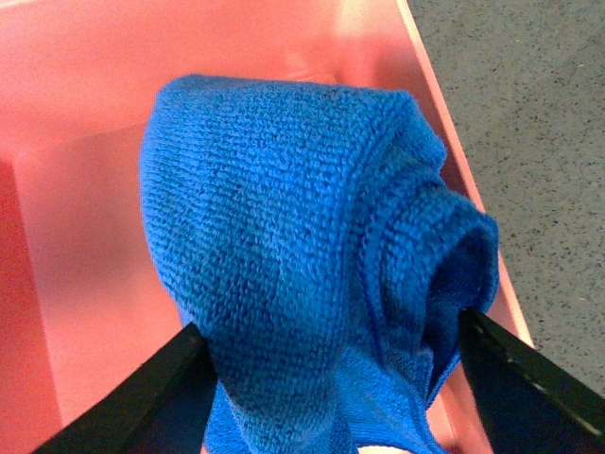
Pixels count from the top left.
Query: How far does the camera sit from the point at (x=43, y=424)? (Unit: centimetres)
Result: 21.7 cm.
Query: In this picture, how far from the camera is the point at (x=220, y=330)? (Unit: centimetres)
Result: 8.7 cm.
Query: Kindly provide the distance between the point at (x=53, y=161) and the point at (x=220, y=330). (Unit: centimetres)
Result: 23.8 cm.
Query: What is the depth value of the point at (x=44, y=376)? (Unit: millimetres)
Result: 228 mm.
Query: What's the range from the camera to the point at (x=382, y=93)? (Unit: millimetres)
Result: 89 mm.
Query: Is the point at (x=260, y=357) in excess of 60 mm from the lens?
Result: Yes.
